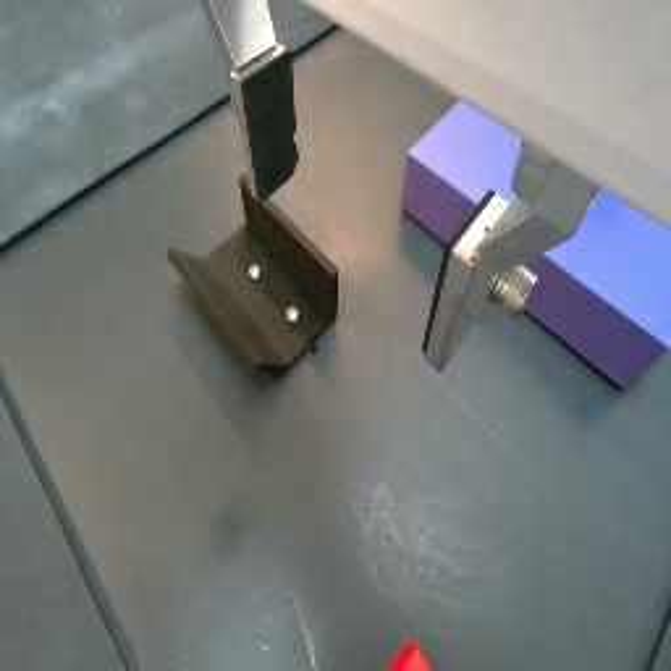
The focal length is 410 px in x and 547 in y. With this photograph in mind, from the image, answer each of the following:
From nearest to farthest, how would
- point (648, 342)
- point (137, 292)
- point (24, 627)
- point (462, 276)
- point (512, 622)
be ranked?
point (462, 276), point (24, 627), point (512, 622), point (648, 342), point (137, 292)

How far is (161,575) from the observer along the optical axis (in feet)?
0.889

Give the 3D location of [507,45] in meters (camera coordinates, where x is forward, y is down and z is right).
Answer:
(0.061, -0.033, 0.027)

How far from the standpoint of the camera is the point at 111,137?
43.0 cm

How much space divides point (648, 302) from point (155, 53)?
0.503 m

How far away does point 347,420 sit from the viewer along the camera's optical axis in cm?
31.8

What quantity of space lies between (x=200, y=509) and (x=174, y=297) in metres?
0.151

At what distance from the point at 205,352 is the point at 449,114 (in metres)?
0.285

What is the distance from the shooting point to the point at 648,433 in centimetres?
31.3

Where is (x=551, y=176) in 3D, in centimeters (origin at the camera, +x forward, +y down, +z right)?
(8.2, -2.4, 4.5)

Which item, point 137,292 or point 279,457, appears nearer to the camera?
point 279,457

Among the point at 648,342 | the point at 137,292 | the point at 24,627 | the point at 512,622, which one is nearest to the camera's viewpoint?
the point at 24,627

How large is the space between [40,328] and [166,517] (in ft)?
0.603

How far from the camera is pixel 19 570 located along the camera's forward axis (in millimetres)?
247

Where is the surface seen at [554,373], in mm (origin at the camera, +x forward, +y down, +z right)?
(336, 24, 187)

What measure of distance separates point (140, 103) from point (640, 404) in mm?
524

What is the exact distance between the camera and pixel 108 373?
336 mm

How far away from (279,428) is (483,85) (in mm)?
271

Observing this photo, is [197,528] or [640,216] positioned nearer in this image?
[197,528]

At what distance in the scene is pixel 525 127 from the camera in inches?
2.56

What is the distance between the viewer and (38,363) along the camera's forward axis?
0.340 metres

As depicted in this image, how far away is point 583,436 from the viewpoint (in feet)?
1.024

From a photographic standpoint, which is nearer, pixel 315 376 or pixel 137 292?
pixel 315 376
